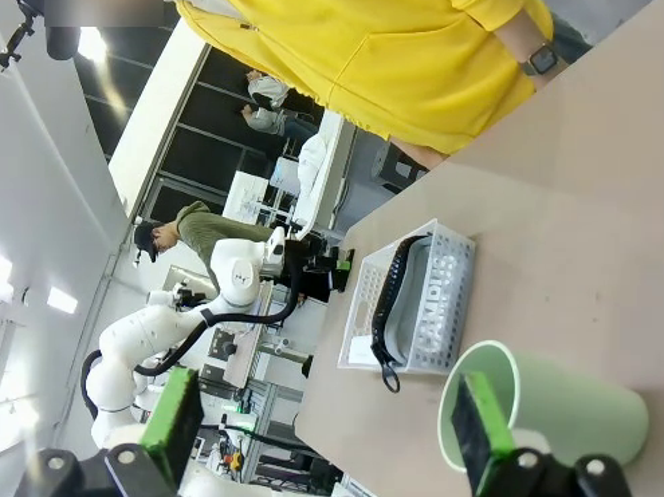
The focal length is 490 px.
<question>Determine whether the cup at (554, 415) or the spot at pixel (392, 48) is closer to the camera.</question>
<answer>cup at (554, 415)</answer>
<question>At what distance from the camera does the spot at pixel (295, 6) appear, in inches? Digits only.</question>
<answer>25.6</answer>
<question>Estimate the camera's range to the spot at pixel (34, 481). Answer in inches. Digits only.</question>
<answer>3.1</answer>
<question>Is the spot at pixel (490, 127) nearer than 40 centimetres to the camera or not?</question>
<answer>No</answer>
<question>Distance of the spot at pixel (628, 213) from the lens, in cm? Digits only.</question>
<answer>42.0</answer>
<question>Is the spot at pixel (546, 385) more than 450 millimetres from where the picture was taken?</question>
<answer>No</answer>
